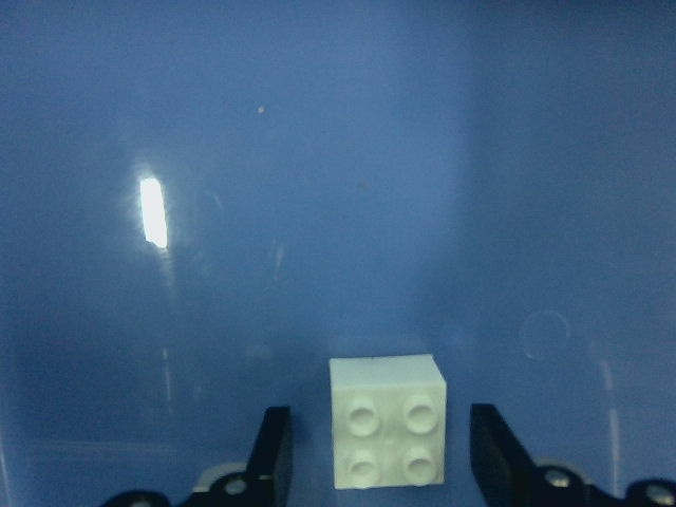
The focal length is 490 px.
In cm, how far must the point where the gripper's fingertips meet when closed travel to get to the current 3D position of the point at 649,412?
9.0

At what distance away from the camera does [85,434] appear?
0.512ft

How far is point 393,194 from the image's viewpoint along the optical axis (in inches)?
5.69

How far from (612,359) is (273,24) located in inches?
5.72

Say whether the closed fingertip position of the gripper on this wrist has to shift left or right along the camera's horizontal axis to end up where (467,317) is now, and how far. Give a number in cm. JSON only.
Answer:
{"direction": "right", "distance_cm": 2.7}

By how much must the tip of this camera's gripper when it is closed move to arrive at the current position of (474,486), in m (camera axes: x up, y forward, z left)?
(-0.020, 0.004, -0.033)

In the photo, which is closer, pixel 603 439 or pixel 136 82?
pixel 136 82

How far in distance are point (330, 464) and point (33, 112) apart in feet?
0.454

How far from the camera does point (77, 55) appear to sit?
0.437 feet

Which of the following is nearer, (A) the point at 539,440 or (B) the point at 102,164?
(B) the point at 102,164

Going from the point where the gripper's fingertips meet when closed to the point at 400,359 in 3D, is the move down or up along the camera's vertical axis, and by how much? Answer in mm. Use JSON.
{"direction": "up", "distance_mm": 25}

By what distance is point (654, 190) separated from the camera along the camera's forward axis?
14.7 centimetres

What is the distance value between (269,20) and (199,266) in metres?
0.072

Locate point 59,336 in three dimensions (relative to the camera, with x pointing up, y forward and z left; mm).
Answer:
(-25, 149, 86)

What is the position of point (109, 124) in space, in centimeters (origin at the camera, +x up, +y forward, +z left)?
(3.7, 13.7, 6.5)

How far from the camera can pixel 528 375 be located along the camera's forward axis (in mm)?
157

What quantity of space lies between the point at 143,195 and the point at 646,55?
0.492 feet

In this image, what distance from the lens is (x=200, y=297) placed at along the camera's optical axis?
148 millimetres

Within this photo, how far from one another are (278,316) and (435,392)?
0.052 meters

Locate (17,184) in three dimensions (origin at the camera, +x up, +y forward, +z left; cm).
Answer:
(2.0, 13.9, 9.2)

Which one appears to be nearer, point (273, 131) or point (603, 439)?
point (273, 131)

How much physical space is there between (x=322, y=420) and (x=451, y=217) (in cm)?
7.7

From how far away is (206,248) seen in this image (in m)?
0.146

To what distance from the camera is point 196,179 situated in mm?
141

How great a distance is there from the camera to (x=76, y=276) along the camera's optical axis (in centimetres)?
14.5
